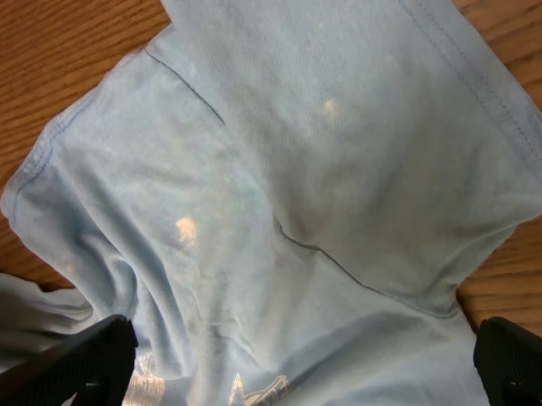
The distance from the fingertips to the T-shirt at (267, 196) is 10.9 centimetres.
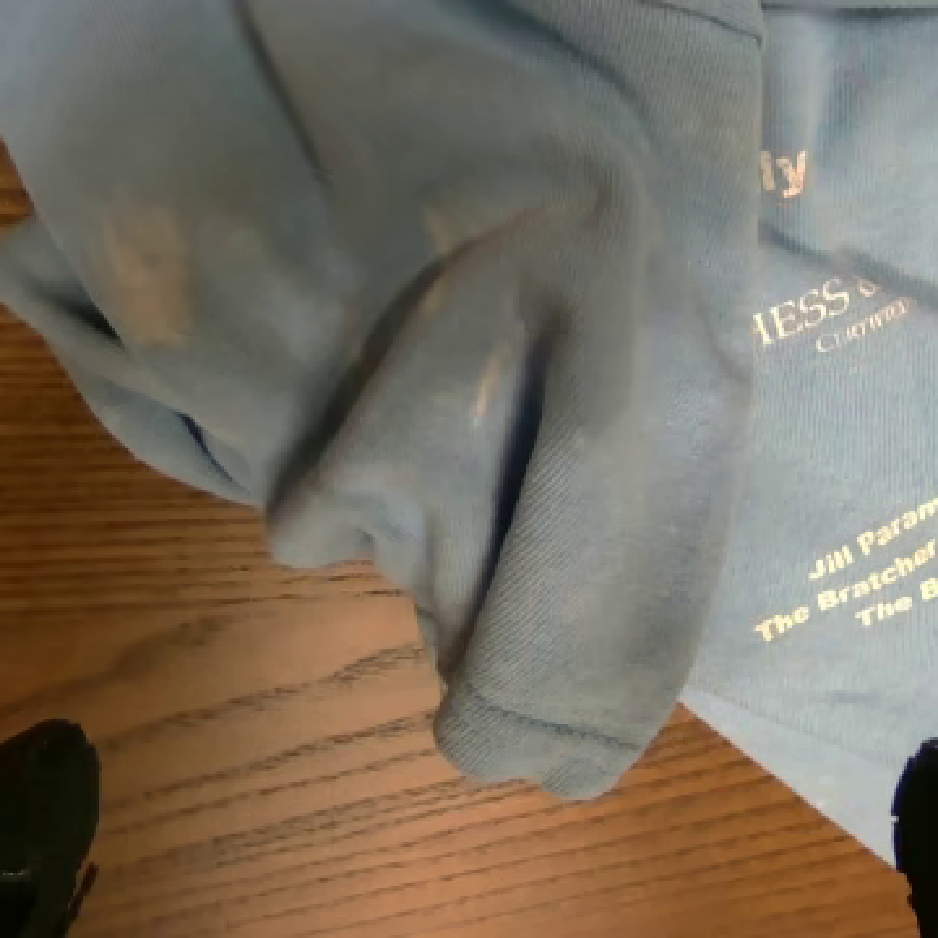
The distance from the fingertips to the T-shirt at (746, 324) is 8.5 centimetres.
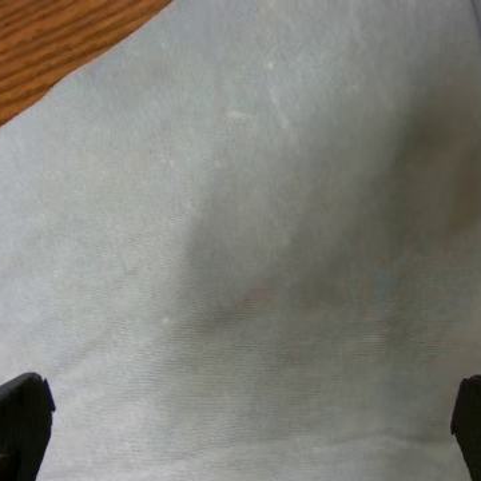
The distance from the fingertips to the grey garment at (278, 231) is 6.4 centimetres.
